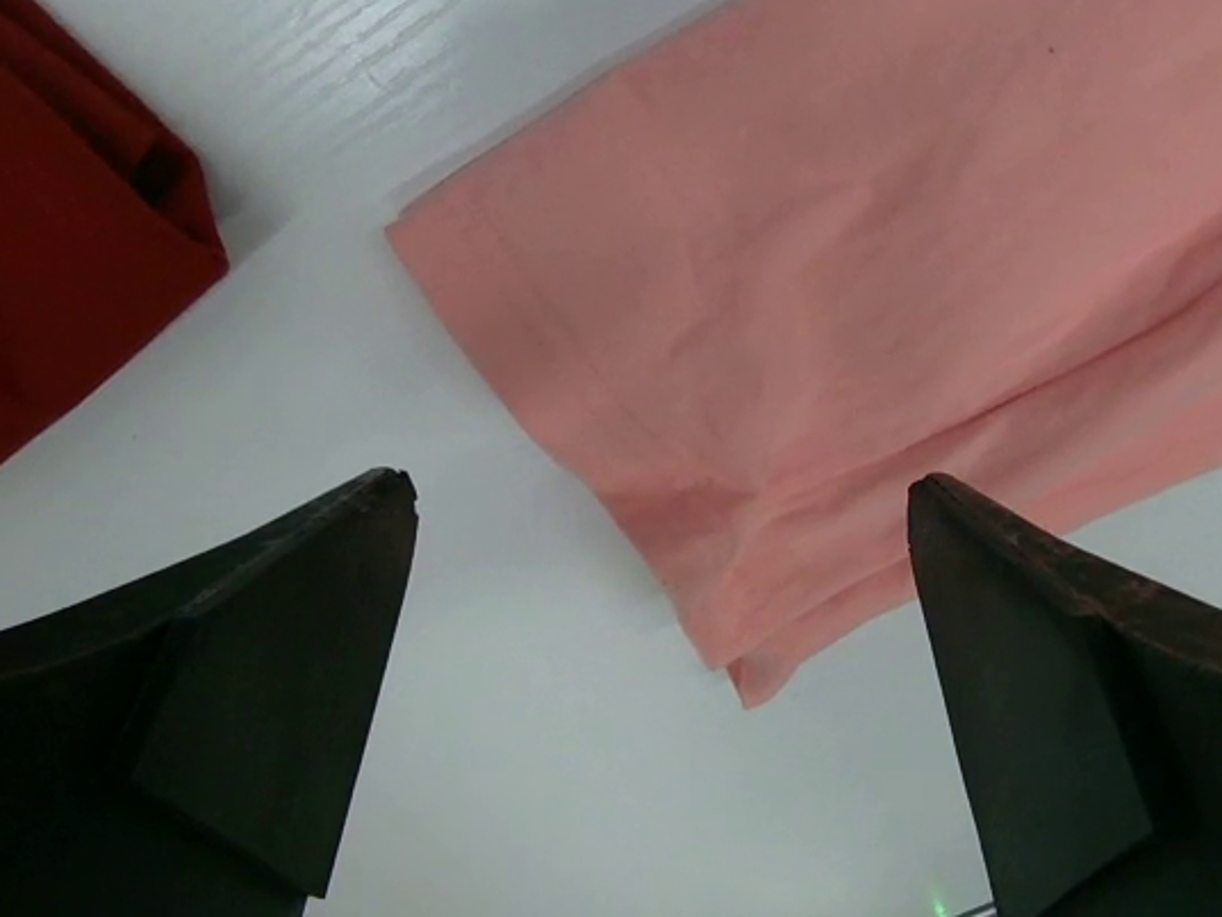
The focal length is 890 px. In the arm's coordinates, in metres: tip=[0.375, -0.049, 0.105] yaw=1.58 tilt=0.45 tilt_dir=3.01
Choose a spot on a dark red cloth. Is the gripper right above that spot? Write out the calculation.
Dark red cloth: pixel (89, 240)
Spot straight below the gripper: (651, 324)
Offset right in the picture ≈ -0.117 m
Offset up in the picture ≈ 0.028 m
Picture right, in the arm's axes = (cos(yaw), sin(yaw)) = (cos(1.58), sin(1.58)) = (-0.009, 1.000)
Picture up, in the arm's axes = (-sin(yaw), cos(yaw)) = (-1.000, -0.009)
Move = offset right × picture right + offset up × picture up = -0.117 × (-0.009, 1.000) + 0.028 × (-1.000, -0.009) = (-0.027, -0.117) m
Goal = tip + move = (0.375, -0.049) + (-0.027, -0.117) = (0.348, -0.166) m
Distance to move = √((-0.027)² + (-0.117)²) = 0.120 m
Lined up (within 0.02 m)? 0.120 ≥ 0.02, so no
